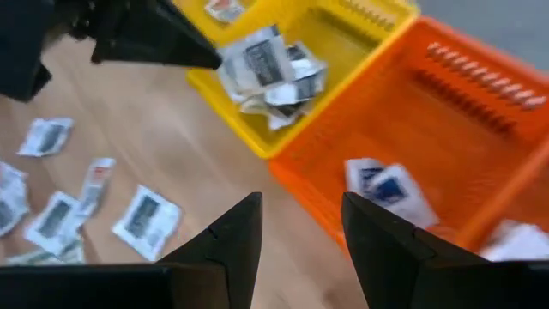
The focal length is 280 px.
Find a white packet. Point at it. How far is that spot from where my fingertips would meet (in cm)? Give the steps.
Where the fingertips would meet: pixel (307, 202), depth ≈ 10.9 cm
White packet: pixel (146, 227), depth ≈ 25.6 cm
Ahead = object depth − fingertip depth = 25.6 − 10.9 = 14.7 cm
Right of the fingertips ≈ -13.5 cm
Down from the fingertips ≈ 4.8 cm
Straight-line distance = √(ahead² + right² + down²) = √(14.7² + (-13.5)² + 4.8²) = 20.5 cm
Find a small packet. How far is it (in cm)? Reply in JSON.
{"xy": [50, 232], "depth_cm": 28.0}
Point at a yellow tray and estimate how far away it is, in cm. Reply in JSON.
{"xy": [347, 29], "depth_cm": 25.7}
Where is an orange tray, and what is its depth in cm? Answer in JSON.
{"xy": [441, 111], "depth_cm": 22.1}
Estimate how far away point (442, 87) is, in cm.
21.6
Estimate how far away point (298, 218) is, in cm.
22.6
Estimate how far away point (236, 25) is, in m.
0.23
